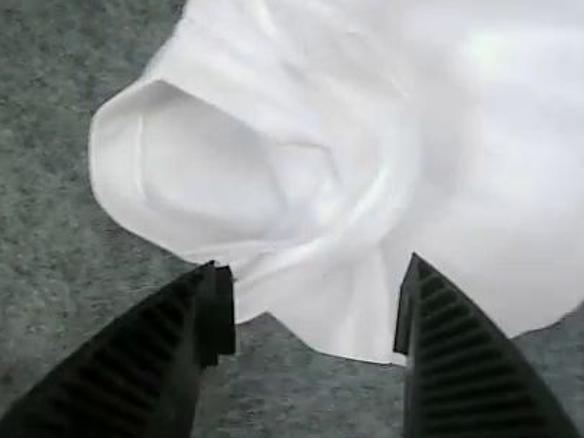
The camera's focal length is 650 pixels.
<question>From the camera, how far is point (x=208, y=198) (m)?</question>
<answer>0.212 metres</answer>
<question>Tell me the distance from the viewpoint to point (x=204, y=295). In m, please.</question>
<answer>0.126 metres</answer>
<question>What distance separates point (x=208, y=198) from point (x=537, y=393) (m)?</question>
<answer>0.136 metres</answer>
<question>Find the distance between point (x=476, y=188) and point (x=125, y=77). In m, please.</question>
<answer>0.109 metres</answer>
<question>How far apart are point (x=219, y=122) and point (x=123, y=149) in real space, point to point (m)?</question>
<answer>0.032 metres</answer>
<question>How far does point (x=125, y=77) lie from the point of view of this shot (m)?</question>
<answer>0.194 metres</answer>
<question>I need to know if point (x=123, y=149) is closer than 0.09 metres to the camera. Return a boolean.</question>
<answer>False</answer>
